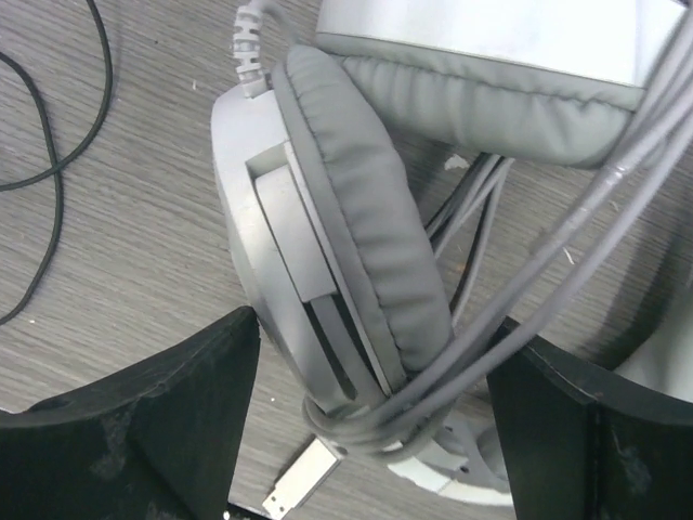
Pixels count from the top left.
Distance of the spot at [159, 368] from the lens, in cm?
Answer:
9.9 centimetres
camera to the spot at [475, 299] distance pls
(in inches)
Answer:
8.3 inches
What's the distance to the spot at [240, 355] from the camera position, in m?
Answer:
0.133 metres
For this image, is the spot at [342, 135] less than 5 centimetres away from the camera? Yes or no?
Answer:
no
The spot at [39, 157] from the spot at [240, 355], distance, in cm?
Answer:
14.9 centimetres
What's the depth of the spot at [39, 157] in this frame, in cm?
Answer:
21.2 centimetres
